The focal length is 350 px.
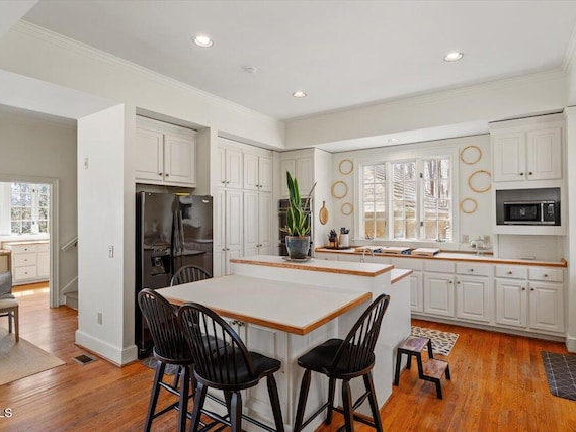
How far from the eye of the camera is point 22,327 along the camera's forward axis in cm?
451

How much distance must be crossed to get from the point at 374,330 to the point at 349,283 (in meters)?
0.52

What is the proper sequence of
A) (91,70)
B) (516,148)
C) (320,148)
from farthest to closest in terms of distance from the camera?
(320,148) → (516,148) → (91,70)

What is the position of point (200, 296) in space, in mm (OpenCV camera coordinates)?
(-569, 532, 2295)

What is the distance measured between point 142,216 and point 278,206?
251 cm

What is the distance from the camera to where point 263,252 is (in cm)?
532

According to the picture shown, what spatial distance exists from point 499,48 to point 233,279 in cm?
306

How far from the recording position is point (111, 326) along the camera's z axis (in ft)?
11.4

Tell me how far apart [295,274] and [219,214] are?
83.2 inches

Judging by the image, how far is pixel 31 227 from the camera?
7.64 meters

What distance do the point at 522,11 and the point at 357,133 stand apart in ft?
7.95

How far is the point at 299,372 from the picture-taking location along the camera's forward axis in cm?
210

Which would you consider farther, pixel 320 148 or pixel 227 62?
pixel 320 148

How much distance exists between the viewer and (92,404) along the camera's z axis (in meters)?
2.66

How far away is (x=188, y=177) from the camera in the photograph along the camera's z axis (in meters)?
4.26

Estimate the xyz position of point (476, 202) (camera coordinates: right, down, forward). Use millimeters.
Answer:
(2550, -178, 4572)

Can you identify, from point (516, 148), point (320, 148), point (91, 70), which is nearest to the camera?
point (91, 70)

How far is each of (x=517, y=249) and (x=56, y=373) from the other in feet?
16.6

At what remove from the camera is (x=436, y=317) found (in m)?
4.33

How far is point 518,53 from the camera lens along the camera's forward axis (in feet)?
10.0

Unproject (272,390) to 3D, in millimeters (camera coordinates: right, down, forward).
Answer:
(-77, 911, 1813)

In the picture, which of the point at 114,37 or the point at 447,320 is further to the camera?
the point at 447,320

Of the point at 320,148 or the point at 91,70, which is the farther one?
the point at 320,148
